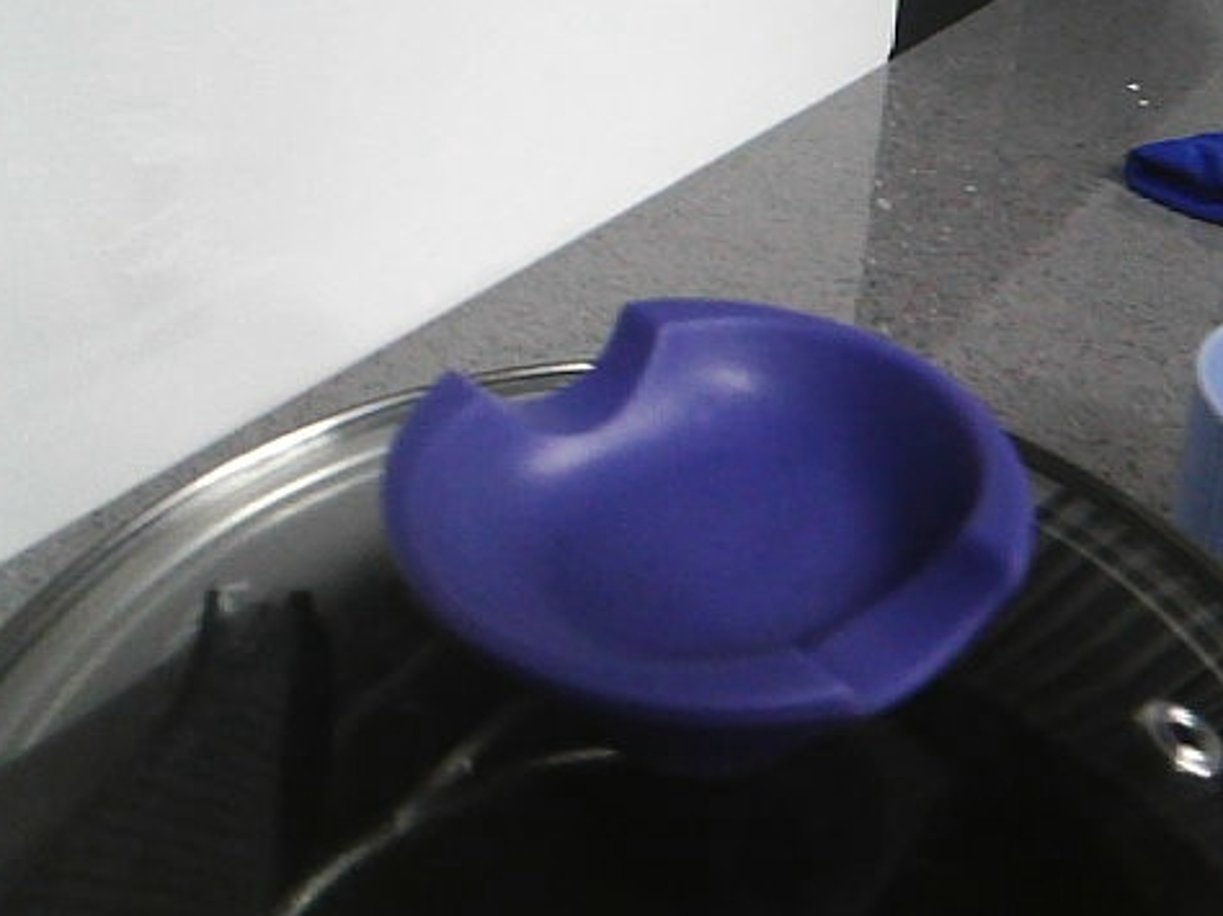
Width of the blue bowl at (731, 540) please.
[1] 59 mm
[2] 39 mm
1
